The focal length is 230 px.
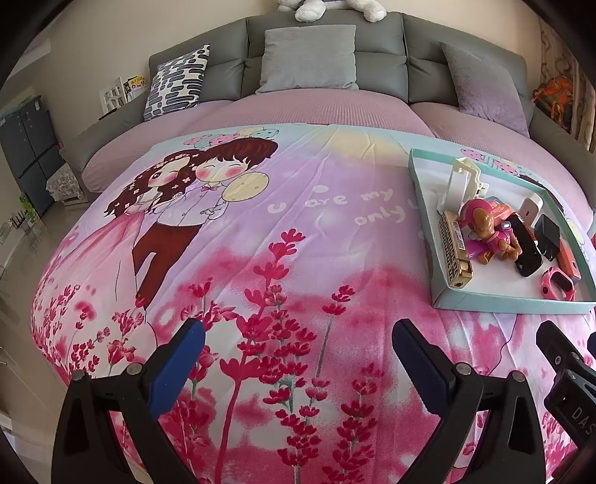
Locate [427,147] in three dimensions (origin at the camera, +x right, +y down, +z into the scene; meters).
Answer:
(0.238, -0.197, 0.333)

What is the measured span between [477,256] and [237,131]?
486 millimetres

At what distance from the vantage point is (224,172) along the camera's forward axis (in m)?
0.32

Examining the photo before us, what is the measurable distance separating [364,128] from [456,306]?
39.3cm

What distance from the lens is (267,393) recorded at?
0.421 feet

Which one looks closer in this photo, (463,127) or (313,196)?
(313,196)

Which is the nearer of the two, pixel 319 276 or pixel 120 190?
pixel 319 276

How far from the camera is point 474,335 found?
133 millimetres

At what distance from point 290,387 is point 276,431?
0.03 metres

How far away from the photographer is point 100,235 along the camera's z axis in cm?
25.8

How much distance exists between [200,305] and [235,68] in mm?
1211

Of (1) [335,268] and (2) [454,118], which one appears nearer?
(1) [335,268]

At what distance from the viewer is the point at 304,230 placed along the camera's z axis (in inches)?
8.93

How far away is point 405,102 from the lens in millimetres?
767

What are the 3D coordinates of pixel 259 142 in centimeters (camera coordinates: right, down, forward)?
(-6.7, -20.5, 37.1)

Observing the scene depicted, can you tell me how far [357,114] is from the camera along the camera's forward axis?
490 mm

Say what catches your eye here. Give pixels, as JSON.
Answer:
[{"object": "dark cabinet", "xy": [25, 148]}]

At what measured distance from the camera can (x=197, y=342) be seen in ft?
0.33
